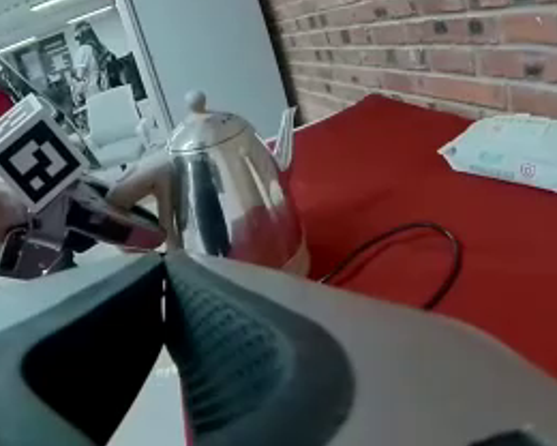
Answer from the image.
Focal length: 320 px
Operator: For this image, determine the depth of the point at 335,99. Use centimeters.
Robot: 110.2 cm
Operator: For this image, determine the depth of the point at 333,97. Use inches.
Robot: 43.6 in
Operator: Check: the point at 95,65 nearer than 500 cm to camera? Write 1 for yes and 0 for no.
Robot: 1
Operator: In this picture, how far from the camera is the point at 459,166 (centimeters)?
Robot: 50.0 cm
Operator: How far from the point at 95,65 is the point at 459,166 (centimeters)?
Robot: 330.9 cm
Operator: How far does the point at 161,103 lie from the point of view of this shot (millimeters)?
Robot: 1140 mm
